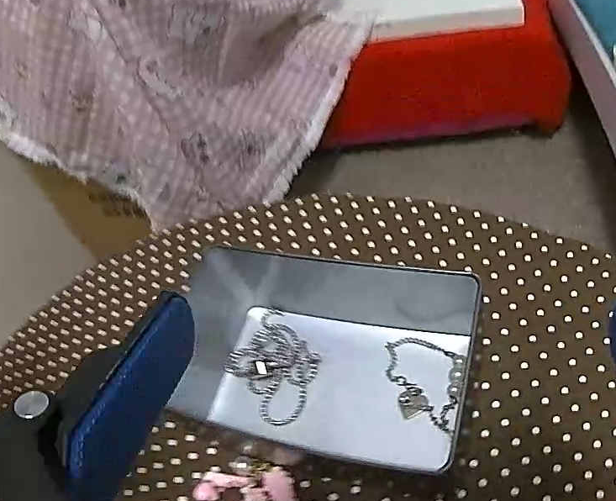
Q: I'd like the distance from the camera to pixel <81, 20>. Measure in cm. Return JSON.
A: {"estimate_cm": 67.5}
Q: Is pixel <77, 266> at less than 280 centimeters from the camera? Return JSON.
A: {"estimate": true}
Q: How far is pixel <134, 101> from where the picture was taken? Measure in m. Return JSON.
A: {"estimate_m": 0.761}
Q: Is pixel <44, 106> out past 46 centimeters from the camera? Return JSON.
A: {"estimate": true}
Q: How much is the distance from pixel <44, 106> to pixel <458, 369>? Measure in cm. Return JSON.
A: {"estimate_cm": 84.1}
